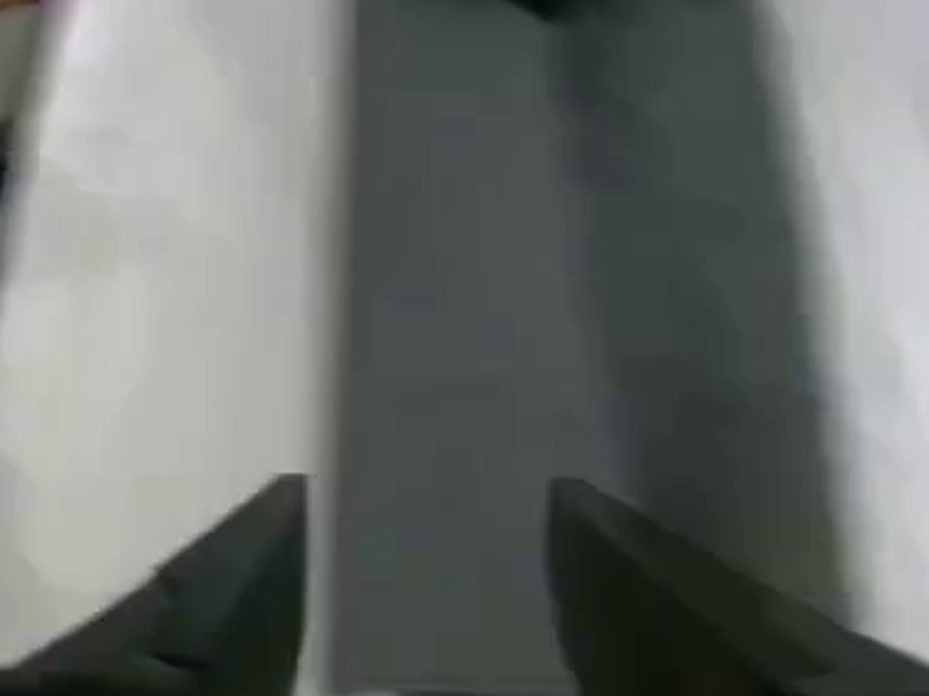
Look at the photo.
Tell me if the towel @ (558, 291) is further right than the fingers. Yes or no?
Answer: yes
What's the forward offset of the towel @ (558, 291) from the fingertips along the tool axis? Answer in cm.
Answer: 11.9
